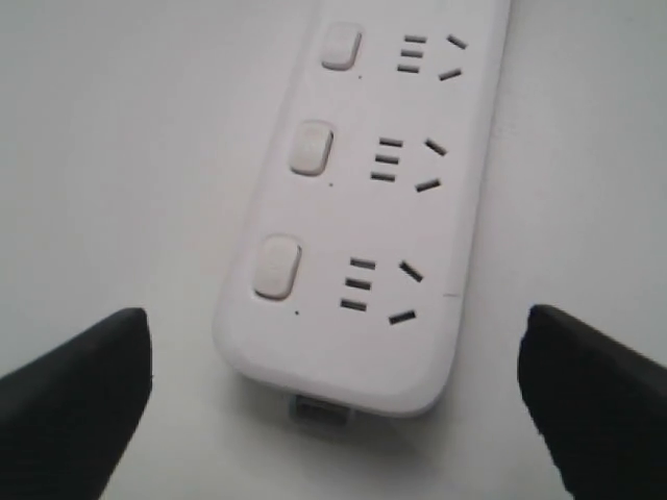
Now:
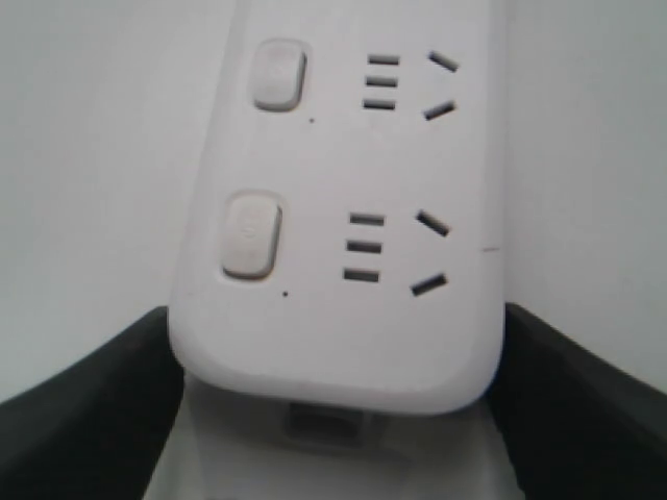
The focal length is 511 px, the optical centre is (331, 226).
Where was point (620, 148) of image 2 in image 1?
[608, 210]
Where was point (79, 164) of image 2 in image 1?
[176, 202]
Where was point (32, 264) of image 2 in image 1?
[139, 277]
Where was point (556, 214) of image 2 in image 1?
[549, 262]
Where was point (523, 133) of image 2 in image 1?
[527, 194]
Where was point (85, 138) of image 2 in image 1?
[182, 182]
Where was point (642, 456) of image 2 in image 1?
on the gripper
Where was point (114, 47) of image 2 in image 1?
[205, 111]
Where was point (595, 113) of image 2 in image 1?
[589, 180]
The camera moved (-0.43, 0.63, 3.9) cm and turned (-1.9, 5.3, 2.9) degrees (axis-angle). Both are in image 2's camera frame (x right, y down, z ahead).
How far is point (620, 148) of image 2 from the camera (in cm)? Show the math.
Same point in image 1: (608, 210)
Lens distortion: small
Corrected for the turn = (608, 210) rotated by (1.9, -5.3, -2.9) degrees = (549, 182)
Shift in x = 549 − 620 = -71 px
Pixels from centre = 549 − 331 = 218 px
Depth = (focal length × move right − pixels from centre × move ahead) / shift = (511 × (-0.43) − 218 × 3.9) / (-71) = (-219.73 − 850.2) / (-71) = -1069.93 / (-71) = 15.1 cm
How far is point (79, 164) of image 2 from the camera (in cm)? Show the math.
Same point in image 1: (176, 202)
Lens distortion: small
Corrected for the turn = (176, 202) rotated by (1.9, -5.3, -2.9) degrees = (121, 193)
Shift in x = 121 − 79 = 42 px
Pixels from centre = 121 − 331 = -210 px
Depth = (focal length × move right − pixels from centre × move ahead) / shift = (511 × (-0.43) − (-210) × 3.9) / 42 = (-219.73 − (-819)) / 42 = 599.27 / 42 = 14.3 cm
